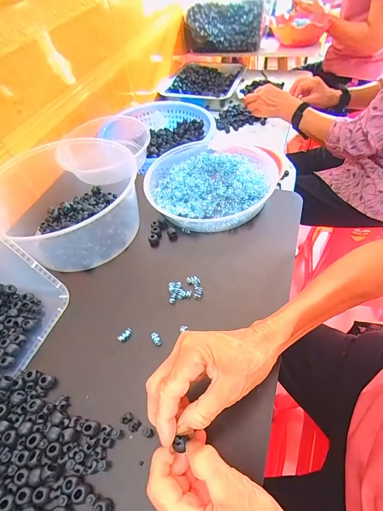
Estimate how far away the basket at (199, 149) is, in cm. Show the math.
Endpoints: (143, 182), (277, 182)
Actual span: about 24.1 cm
Span in pixels = 277 - 143 = 134 px
Focal length: about 270 px
Depth = focal length * actual span / span in pixels = 270 * 24.1 / 134 = 48.6 cm
